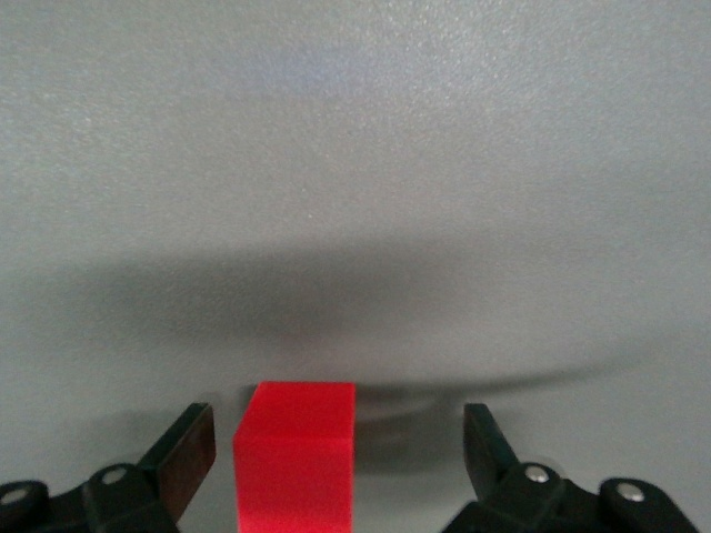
Let me check the distance from the red cube at (297, 455) to the surface at (518, 450). Report lengths in mm. -> 87 mm
Camera-to-surface at (248, 305) range? Report lengths in mm. -> 146 mm
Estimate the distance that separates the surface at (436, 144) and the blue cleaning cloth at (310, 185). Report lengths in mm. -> can't see any blue cleaning cloth
